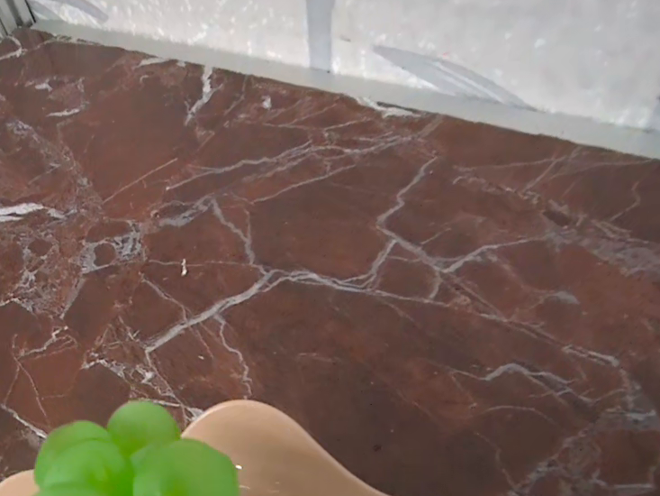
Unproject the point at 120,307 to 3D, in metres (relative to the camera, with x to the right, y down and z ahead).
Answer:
(-0.121, 0.032, 0.345)

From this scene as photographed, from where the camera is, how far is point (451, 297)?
32.9 centimetres

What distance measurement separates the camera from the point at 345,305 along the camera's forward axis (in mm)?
331

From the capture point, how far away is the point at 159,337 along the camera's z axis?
1.079ft

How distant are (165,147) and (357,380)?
224 millimetres

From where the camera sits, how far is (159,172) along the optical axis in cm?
42.1

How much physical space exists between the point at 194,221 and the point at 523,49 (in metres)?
0.201

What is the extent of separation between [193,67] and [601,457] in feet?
1.213

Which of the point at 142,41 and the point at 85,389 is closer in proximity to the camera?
the point at 85,389

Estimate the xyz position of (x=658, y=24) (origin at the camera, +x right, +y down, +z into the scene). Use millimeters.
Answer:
(140, -94, 380)

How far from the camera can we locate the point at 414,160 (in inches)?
15.49

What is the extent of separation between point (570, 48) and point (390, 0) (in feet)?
0.336

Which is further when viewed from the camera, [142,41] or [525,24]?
[142,41]

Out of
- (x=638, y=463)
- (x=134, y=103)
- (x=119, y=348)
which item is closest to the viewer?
(x=638, y=463)

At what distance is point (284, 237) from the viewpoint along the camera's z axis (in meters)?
0.367

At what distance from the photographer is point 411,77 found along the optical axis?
1.525ft

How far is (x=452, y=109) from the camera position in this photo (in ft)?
1.389

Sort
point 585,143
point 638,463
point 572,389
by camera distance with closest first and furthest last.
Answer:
1. point 638,463
2. point 572,389
3. point 585,143

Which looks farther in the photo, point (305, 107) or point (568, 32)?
point (305, 107)

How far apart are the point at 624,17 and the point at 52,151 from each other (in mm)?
353

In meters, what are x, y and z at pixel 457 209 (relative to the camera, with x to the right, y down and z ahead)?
(0.058, -0.016, 0.365)

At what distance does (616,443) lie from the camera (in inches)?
10.96

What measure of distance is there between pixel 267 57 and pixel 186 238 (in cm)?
19.8
